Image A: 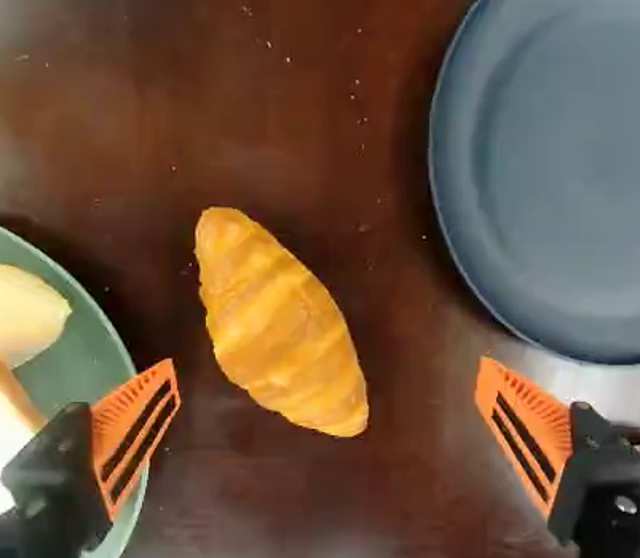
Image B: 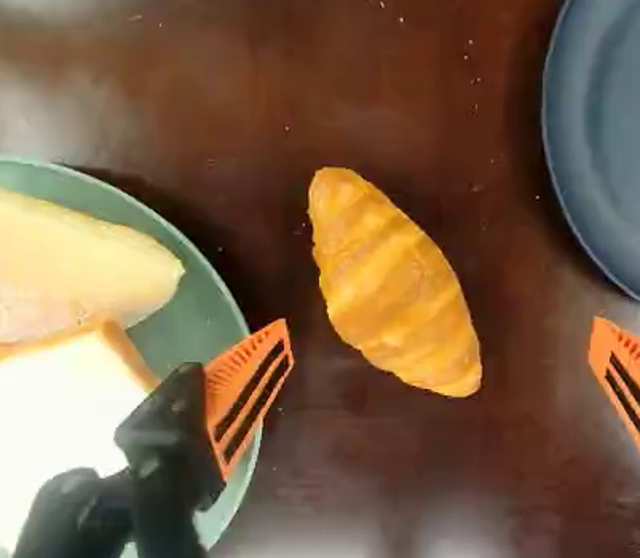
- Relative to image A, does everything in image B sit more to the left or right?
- Right.
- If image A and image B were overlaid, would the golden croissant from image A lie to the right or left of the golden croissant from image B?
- Left.
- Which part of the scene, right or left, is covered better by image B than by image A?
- Left.
